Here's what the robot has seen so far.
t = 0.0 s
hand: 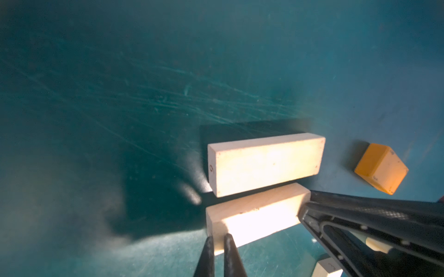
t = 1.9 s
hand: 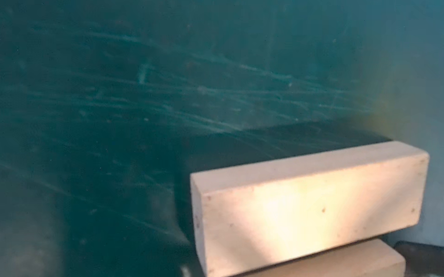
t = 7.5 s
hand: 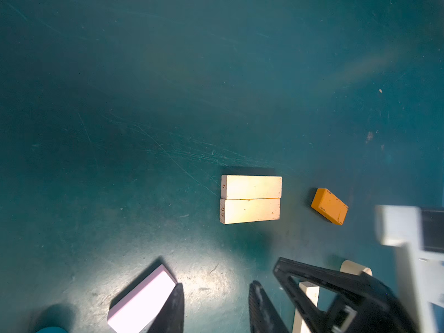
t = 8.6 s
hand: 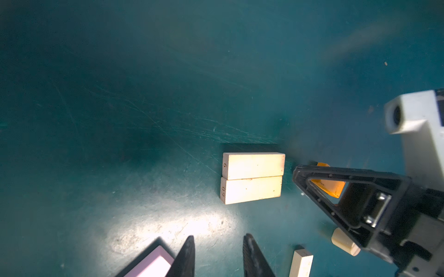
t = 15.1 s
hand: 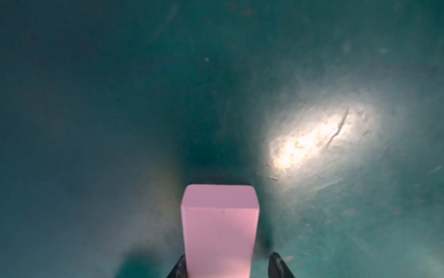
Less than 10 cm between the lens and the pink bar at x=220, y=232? yes
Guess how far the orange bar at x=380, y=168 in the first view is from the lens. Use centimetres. 13.4 cm
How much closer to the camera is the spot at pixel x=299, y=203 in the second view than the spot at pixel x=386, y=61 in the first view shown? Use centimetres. 3.7 cm
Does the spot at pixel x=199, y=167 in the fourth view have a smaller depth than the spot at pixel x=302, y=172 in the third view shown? yes
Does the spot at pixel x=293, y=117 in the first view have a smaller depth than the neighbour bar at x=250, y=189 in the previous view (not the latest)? yes
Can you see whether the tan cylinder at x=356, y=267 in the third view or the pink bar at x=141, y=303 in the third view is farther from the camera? the tan cylinder
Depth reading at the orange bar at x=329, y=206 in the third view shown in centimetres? 26.0 cm
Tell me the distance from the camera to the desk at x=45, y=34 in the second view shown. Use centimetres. 7.3 cm
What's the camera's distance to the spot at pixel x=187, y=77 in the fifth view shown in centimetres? 6.3 cm
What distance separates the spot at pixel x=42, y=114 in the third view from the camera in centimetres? 14.8 cm
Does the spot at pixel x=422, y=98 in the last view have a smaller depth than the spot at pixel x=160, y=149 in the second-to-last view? yes
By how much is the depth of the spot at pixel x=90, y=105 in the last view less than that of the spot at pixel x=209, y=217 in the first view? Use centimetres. 2.5 cm
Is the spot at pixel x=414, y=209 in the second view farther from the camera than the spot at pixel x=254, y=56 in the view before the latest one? no
